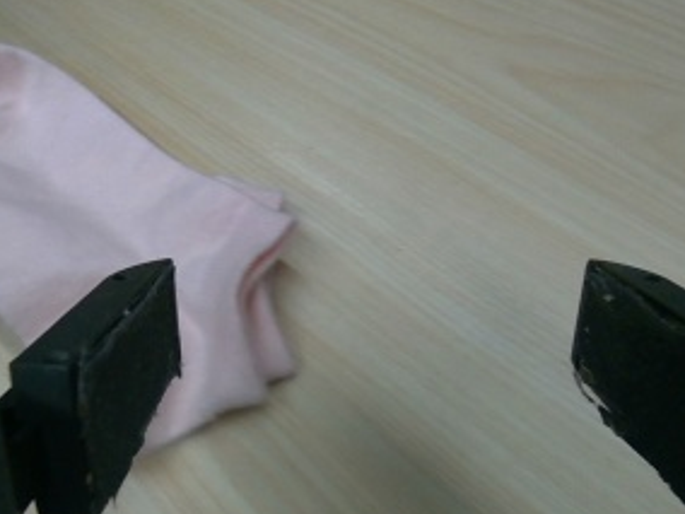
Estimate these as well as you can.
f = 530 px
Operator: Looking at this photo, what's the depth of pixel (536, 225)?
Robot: 7.2 inches
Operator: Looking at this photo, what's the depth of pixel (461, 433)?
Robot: 6.1 inches
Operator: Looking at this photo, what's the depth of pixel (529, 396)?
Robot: 6.2 inches
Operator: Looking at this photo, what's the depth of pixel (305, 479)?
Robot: 6.0 inches
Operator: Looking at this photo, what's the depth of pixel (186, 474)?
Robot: 6.0 inches
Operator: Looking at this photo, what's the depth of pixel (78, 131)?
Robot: 8.3 inches
